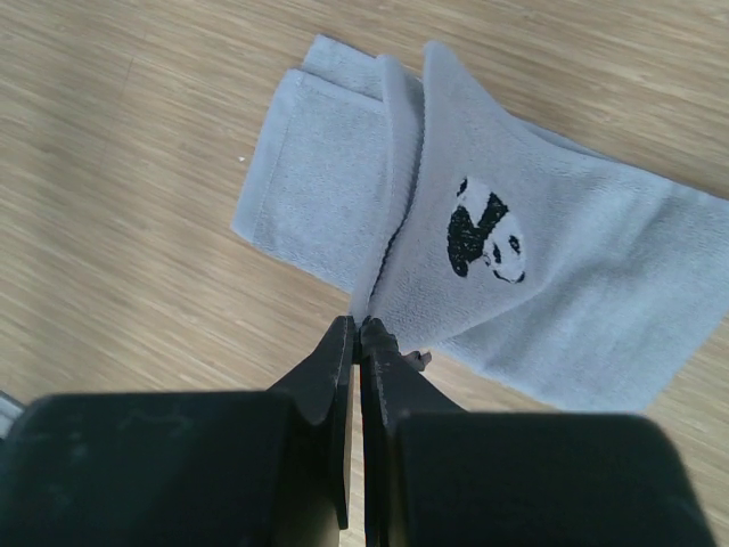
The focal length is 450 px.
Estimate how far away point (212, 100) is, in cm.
29.3
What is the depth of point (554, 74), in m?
0.235
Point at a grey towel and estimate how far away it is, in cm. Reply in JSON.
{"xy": [571, 279], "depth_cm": 25.3}
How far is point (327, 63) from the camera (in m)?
0.265
